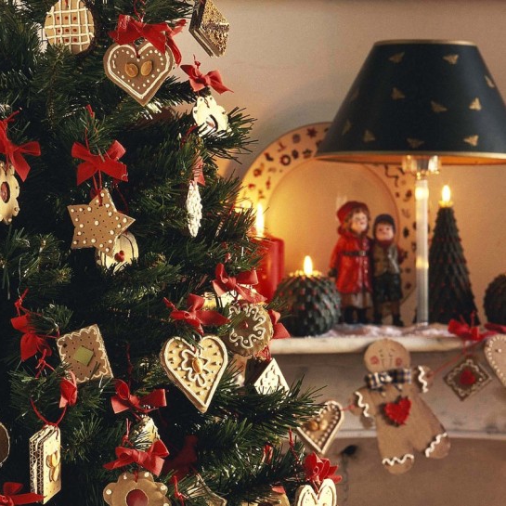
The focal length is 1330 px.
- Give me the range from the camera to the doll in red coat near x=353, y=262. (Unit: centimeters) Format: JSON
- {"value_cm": 218.6}
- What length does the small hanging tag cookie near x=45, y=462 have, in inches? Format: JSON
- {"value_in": 2.9}
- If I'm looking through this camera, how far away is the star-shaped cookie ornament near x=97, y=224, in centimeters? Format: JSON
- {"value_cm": 130.7}
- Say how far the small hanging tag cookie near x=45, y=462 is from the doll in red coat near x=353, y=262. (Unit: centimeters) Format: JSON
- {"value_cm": 104.3}
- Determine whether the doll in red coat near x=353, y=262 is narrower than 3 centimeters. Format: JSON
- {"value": false}
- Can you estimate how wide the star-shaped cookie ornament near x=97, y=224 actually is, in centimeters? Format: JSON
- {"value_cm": 5.8}
